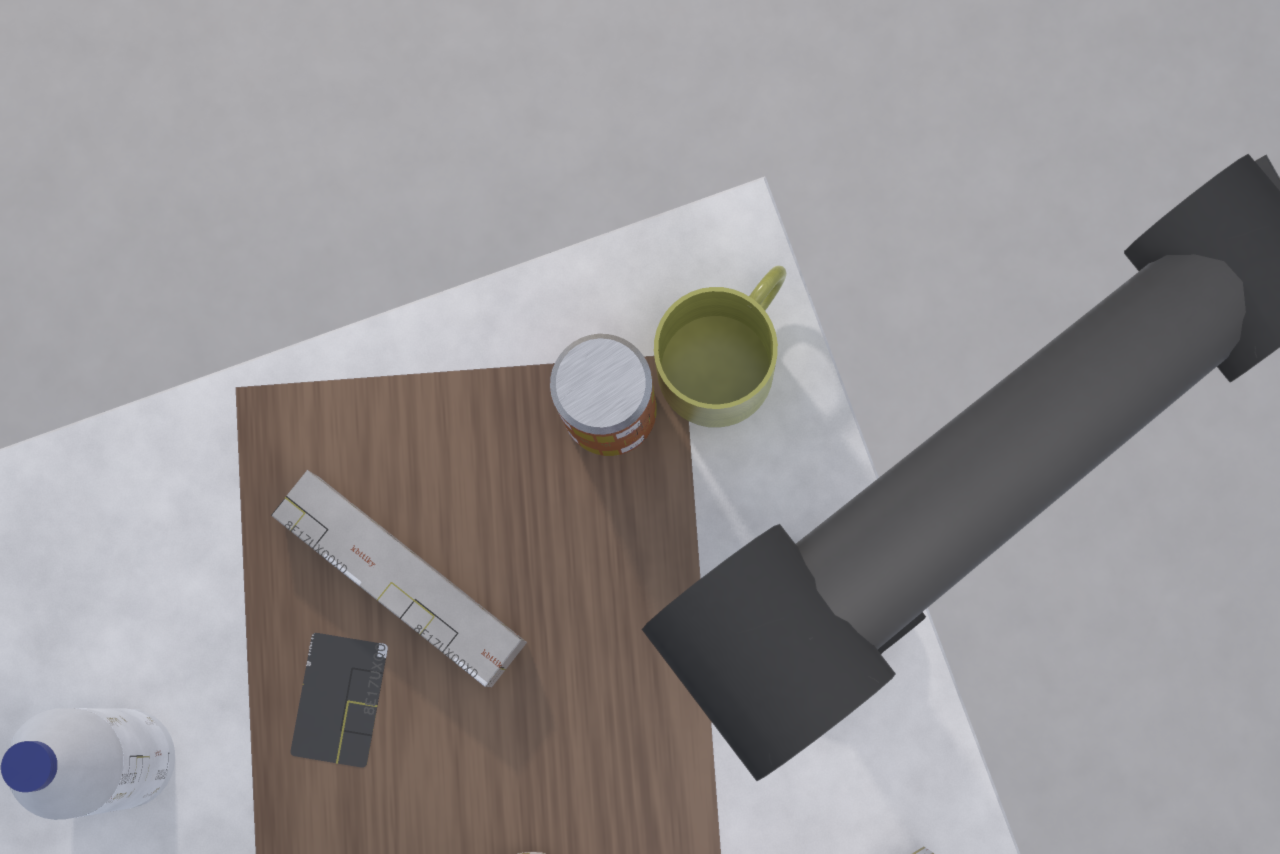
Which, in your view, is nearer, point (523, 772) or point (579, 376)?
point (579, 376)

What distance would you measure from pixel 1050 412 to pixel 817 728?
6.97 inches

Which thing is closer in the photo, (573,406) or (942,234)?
(573,406)

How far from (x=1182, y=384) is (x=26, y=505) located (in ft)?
2.841

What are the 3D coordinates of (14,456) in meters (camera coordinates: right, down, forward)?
(-0.443, 0.021, 1.447)

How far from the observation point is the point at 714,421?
1.402 meters

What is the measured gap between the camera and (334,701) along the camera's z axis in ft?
4.640

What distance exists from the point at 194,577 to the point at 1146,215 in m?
1.219

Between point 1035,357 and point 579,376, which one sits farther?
point 579,376

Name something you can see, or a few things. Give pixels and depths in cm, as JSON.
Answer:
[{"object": "mug", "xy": [718, 352], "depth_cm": 143.5}, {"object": "box", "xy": [399, 579], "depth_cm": 138.1}]

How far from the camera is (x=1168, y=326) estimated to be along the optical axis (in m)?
0.894

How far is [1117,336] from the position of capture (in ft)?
2.919

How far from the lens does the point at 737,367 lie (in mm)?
1433

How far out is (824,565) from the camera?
0.831m

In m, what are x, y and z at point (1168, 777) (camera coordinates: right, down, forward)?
(0.554, 0.367, 2.141)

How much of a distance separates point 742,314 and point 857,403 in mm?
817

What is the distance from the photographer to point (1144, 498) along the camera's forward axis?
218.1cm

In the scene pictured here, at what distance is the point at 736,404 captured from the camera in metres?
1.343
